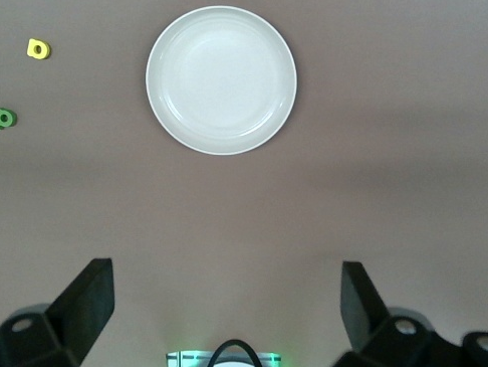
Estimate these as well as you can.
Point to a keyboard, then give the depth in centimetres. can't see any keyboard
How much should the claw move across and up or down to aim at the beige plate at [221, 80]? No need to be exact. left 3 centimetres, up 8 centimetres
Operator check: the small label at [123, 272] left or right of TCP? not in the image
